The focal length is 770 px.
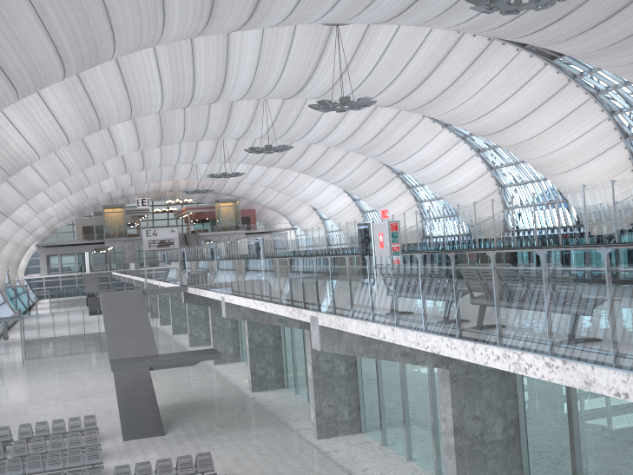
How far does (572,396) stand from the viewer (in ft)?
47.5

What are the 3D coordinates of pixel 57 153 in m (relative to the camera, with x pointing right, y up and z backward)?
(-20.48, 6.67, -61.39)

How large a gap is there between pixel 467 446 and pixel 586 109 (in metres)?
42.5

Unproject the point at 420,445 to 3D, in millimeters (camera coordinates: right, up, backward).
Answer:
(2904, -5804, -21381)

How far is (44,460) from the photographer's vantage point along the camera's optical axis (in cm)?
2503

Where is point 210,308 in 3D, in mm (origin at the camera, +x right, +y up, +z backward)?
(-6101, -4108, -44522)

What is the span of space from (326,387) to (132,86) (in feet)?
87.4

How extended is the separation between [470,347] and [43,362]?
46379mm

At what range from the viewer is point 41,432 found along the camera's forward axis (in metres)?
26.8

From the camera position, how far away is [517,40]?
41.2m

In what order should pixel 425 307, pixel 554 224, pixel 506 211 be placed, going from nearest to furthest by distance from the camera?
1. pixel 425 307
2. pixel 554 224
3. pixel 506 211

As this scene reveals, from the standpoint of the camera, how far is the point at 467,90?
173ft

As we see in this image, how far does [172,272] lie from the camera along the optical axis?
37474mm

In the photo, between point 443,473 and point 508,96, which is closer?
point 443,473

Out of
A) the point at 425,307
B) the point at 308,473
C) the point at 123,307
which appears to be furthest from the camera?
the point at 123,307

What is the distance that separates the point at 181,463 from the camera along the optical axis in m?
20.7

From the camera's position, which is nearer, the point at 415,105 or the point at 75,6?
the point at 75,6

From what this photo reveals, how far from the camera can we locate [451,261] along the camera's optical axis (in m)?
9.49

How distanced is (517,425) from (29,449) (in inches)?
644

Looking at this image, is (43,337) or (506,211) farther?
(43,337)

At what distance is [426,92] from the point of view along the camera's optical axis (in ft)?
174

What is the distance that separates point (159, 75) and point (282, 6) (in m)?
15.0

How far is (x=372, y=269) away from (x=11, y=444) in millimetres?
19331
